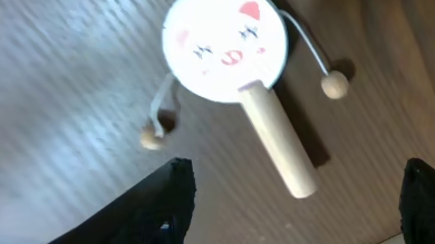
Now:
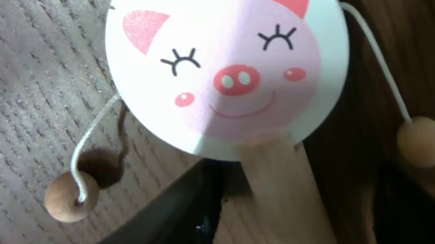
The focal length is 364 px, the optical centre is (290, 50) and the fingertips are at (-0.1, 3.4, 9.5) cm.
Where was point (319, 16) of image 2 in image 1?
[268, 19]
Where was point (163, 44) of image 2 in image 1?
[192, 43]
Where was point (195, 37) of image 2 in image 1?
[209, 38]
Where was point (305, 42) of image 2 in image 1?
[263, 33]
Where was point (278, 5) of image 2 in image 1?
[247, 16]
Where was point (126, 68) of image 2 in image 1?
[176, 57]
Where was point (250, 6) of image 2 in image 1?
[233, 19]
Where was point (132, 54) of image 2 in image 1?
[177, 51]
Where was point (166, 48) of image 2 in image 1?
[194, 45]
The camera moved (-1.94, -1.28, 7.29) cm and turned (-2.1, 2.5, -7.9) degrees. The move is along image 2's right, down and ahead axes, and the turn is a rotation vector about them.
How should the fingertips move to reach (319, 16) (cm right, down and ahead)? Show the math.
Match in image 1: (268, 19)
Lens distortion: small
With the camera's turn undone = (268, 19) rotated by (2.1, -2.5, 7.9) degrees = (257, 2)
Disparity in x = 257 - 319 = -62 px
Pixels from centre = 257 - 290 = -33 px
Depth = (focal length * move right - pixels from centre * move ahead) / disparity = (364 * (-1.94) - (-33) * 7.29) / (-62) = (-706.16 - (-240.57)) / (-62) = -465.59 / (-62) = 7.5 cm
Right of the camera = (x - centre x) * depth / focal length = (319 - 290) * 7.5 / 364 = 0.6 cm
Down from the camera = (y - centre y) * depth / focal length = (16 - 50) * 7.5 / 364 = -0.7 cm
From the fingertips = (right, down, depth) - fingertips = (0.6, -0.7, 7.5) - (-0.1, 3.4, 9.5) = (0.7, -4.1, -2.0) cm
Between the fingers? no
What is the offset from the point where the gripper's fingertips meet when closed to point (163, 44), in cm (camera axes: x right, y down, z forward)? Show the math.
Match in image 1: (192, 43)
Lens distortion: small
With the camera's turn undone = (192, 43) rotated by (2.1, -2.5, 7.9) degrees = (177, 15)
Disparity in y = 15 - 44 = -29 px
Pixels from centre = 15 - 50 = -35 px
Depth = (focal length * move down - pixels from centre * move ahead) / disparity = (364 * (-1.28) - (-35) * 7.29) / (-29) = (-465.92 - (-255.15)) / (-29) = -210.77 / (-29) = 7.3 cm
Right of the camera = (x - centre x) * depth / focal length = (163 - 290) * 7.3 / 364 = -2.5 cm
Down from the camera = (y - centre y) * depth / focal length = (44 - 50) * 7.3 / 364 = -0.1 cm
From the fingertips = (right, down, depth) - fingertips = (-2.5, -0.1, 7.3) - (-0.1, 3.4, 9.5) = (-2.4, -3.5, -2.2) cm
Between the fingers? no
